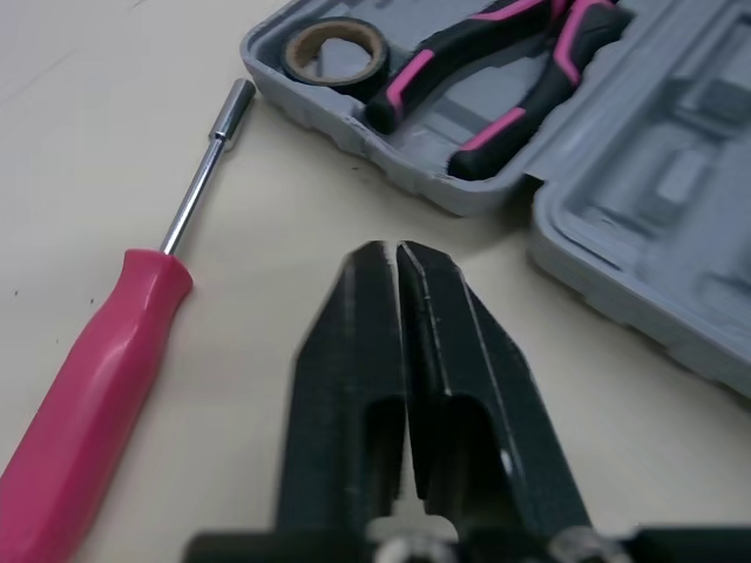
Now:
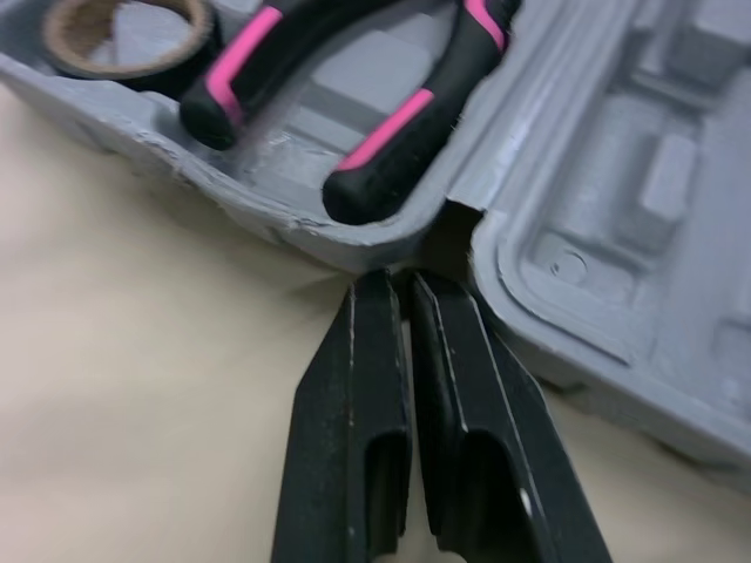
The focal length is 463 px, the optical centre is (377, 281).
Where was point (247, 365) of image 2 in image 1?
hidden
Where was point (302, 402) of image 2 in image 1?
on the gripper
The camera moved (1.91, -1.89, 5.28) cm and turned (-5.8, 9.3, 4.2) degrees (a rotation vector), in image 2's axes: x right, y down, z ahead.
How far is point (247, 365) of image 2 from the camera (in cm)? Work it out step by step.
Same point in image 1: hidden, so can't triangulate
Depth by eye ≈ 9.1 cm
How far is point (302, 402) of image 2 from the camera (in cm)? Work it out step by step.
Same point in image 1: it moves with the camera, so can't triangulate
Depth by eye ≈ 6.1 cm
